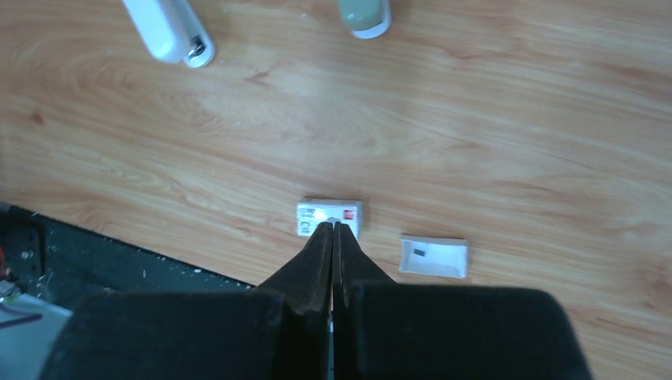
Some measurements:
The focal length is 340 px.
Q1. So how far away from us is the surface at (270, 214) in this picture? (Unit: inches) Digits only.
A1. 12.7

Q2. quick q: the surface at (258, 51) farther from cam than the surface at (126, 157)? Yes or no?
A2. no

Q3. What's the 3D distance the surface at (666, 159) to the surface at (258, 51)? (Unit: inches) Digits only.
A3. 12.3

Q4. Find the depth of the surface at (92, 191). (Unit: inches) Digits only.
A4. 14.5

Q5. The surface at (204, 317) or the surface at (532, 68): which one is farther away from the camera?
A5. surface at (532, 68)

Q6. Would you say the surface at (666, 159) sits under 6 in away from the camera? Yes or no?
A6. no

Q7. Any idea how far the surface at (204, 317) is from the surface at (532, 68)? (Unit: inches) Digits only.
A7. 10.9

